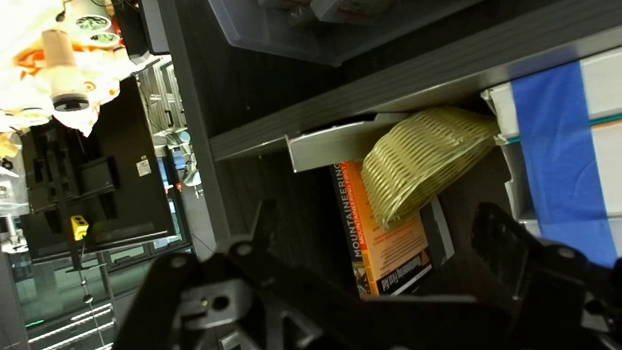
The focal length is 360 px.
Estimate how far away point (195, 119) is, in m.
0.387
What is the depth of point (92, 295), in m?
4.821
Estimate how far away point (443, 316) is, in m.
0.089
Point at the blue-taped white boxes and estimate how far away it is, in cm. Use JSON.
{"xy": [563, 150], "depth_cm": 28.5}
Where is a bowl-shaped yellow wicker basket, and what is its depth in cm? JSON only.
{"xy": [423, 155], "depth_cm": 31.4}
